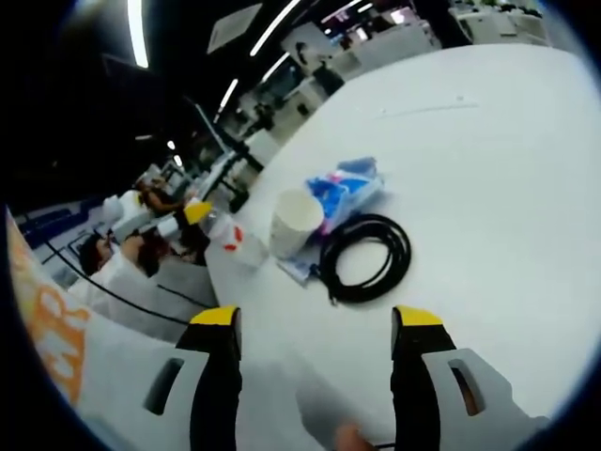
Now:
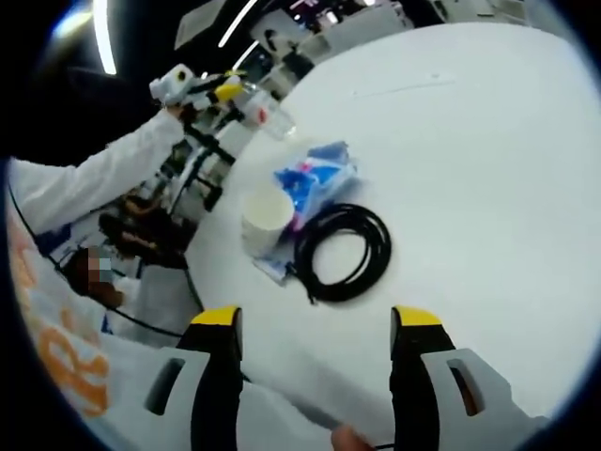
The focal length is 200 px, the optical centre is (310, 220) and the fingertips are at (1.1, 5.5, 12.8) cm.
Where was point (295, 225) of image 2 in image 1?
[324, 230]
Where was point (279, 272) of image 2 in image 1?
[302, 273]
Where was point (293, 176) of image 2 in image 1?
[323, 185]
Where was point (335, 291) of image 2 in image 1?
[355, 293]
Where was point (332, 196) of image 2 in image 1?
[359, 207]
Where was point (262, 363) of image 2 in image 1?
[276, 362]
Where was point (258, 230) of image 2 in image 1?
[289, 230]
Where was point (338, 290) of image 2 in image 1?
[358, 292]
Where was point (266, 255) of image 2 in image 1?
[291, 256]
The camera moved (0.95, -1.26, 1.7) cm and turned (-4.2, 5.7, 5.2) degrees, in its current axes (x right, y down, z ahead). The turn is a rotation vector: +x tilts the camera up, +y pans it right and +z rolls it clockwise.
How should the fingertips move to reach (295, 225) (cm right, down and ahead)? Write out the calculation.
In image 1: (324, 230)
Lens distortion: small
Without the rotation = (324, 230) rotated by (4.2, -5.7, -5.2) degrees = (304, 215)
Disparity in y = 215 − 225 = -10 px
Pixels from centre = 215 − 220 = -5 px
Depth = (focal length × move down − pixels from centre × move ahead) / disparity = (200 × (-1.26) − (-5) × 1.7) / (-10) = (-252 − (-8.5)) / (-10) = -243.5 / (-10) = 24.4 cm
Right of the camera = (x − centre x) × depth / focal length = (295 − 310) × 24.4 / 200 = -1.8 cm
Down from the camera = (y − centre y) × depth / focal length = (225 − 220) × 24.4 / 200 = 0.6 cm
Offset = (right, down, depth) − fingertips = (-1.8, 0.6, 24.4) − (1.1, 5.5, 12.8) = (-2.9, -4.9, 11.6) cm
Is that point where the fingertips would close? no
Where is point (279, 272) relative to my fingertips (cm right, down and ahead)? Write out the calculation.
In image 1: (302, 273)
Lens distortion: small
Without the rotation = (302, 273) rotated by (4.2, -5.7, -5.2) degrees = (286, 259)
Disparity in y = 259 − 272 = -13 px
Pixels from centre = 259 − 220 = 39 px
Depth = (focal length × move down − pixels from centre × move ahead) / disparity = (200 × (-1.26) − 39 × 1.7) / (-13) = (-252 − 66.3) / (-13) = -318.3 / (-13) = 24.5 cm
Right of the camera ≈ -4.0 cm
Down from the camera ≈ 6.6 cm
Offset = (right, down, depth) − fingertips = (-4.0, 6.6, 24.5) − (1.1, 5.5, 12.8) = (-5.1, 1.1, 11.7) cm
Is that point where the fingertips would close? no
